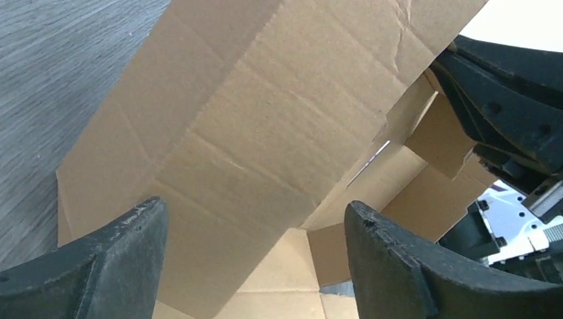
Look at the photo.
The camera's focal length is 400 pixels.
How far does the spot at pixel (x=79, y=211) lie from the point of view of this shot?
16.4 centimeters.
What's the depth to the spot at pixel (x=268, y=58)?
13.1 centimeters.
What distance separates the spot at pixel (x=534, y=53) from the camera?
19.8 centimeters.
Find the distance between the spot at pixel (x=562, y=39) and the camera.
67.4 centimeters.
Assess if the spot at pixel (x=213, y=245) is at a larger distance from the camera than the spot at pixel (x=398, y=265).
Yep.
